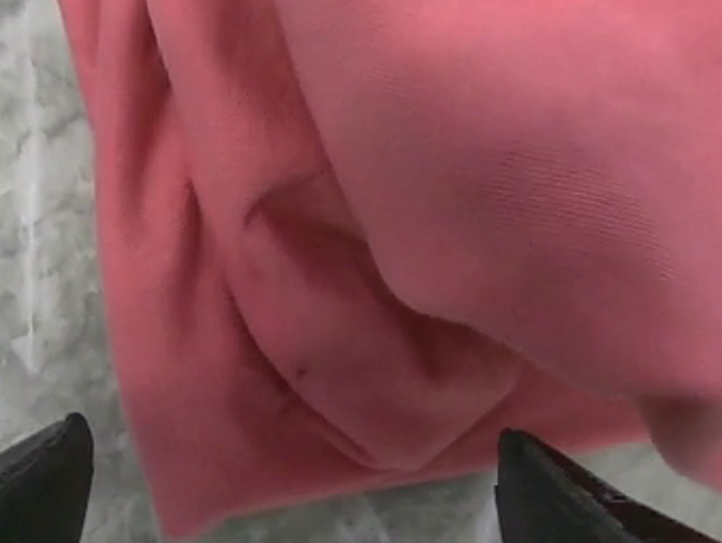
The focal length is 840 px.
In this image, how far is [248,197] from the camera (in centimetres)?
14.9

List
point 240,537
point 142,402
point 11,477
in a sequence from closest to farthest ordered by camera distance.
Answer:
point 11,477 → point 142,402 → point 240,537

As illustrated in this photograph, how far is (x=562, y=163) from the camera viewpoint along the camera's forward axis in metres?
0.114

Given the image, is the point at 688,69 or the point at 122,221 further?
the point at 122,221

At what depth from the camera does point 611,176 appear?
0.115m

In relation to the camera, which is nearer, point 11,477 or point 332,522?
point 11,477

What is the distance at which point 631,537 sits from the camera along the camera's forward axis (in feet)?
0.307

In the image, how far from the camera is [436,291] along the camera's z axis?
129 mm

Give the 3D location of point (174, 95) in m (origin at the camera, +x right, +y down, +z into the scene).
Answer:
(-0.034, -0.032, 0.155)

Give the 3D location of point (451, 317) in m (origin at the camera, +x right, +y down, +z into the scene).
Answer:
(0.014, 0.007, 0.132)

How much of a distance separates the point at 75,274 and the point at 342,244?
59mm

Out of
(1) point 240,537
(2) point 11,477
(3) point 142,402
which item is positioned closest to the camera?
(2) point 11,477

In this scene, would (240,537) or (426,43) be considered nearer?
(426,43)

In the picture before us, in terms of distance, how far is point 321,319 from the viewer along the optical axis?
6.13 inches

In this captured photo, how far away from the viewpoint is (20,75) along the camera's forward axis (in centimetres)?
16.9

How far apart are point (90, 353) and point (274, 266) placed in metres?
0.050

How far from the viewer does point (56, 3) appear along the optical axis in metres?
0.171

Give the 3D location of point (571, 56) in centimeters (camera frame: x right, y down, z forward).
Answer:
(2.8, -2.8, 11.4)

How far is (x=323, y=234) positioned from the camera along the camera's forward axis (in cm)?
15.5

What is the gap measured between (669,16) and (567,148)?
2.7 centimetres

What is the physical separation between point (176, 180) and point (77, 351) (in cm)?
4.3

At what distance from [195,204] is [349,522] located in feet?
0.275
